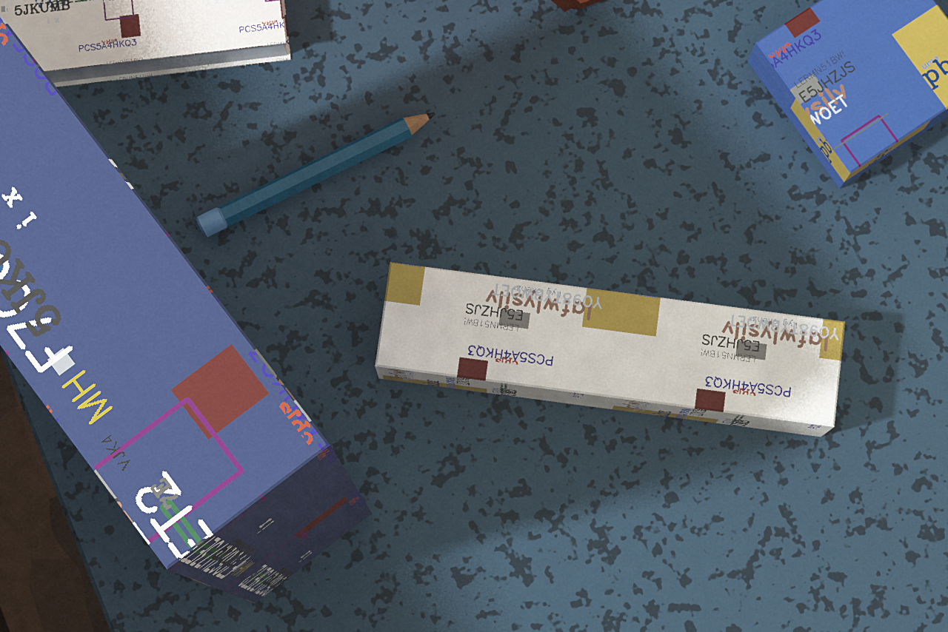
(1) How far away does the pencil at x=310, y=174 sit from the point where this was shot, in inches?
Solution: Approximately 35.6in.
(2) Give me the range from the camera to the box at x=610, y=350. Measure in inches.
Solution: I'd estimate 34.0in.
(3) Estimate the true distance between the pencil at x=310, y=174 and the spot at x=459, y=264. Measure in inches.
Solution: Straight line: 3.0in.
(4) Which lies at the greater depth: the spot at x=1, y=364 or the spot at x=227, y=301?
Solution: The spot at x=1, y=364 is farther.
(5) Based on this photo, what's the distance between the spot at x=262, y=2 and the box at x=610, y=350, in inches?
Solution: Best guess: 8.5in.
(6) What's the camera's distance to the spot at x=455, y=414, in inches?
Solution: 35.2in from the camera.
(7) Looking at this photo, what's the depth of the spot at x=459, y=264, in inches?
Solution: Close to 35.7in.
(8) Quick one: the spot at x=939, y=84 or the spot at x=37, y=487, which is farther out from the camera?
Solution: My answer is the spot at x=37, y=487.
